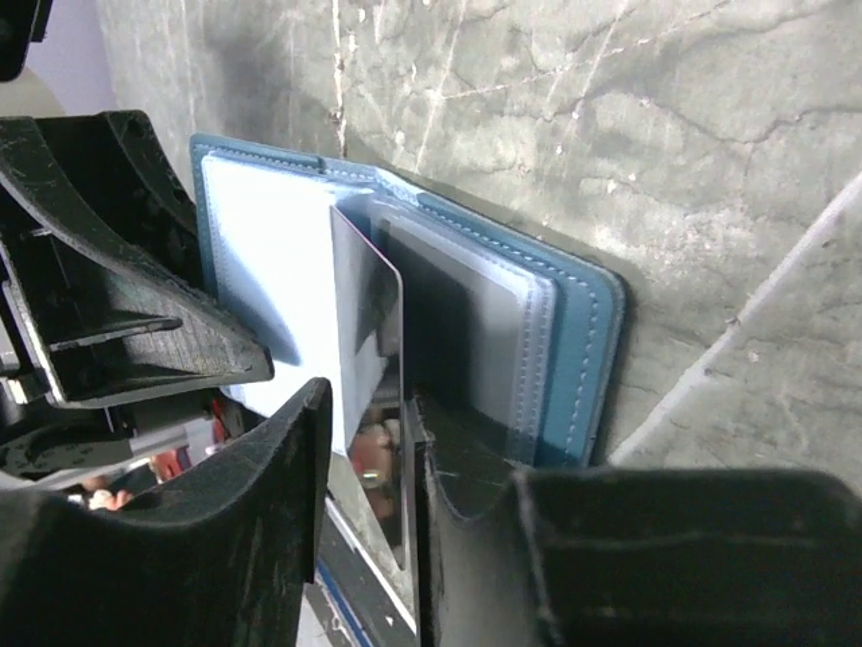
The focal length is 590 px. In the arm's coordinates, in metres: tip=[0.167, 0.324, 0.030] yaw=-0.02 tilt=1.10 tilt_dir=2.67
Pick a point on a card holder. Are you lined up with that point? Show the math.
Card holder: at (271, 189)
Going straight down, the gripper lands at: (387, 387)
Gap right in the image ≈ -0.049 m
Gap up in the image ≈ 0.043 m
Image right, in the arm's axes = (cos(yaw), sin(yaw)) = (cos(-0.02), sin(-0.02)) = (1.000, -0.020)
Image up, in the arm's axes = (-sin(yaw), cos(yaw)) = (0.020, 1.000)
Move = gap right × image right + gap up × image up = -0.049 × (1.000, -0.020) + 0.043 × (0.020, 1.000) = (-0.048, 0.044) m
New position = tip + move = (0.167, 0.324) + (-0.048, 0.044) = (0.119, 0.368) m
Length of the move = √((-0.048)² + 0.044²) = 0.065 m
Lined up (within 0.02 m)? 0.065 ≥ 0.02, so no
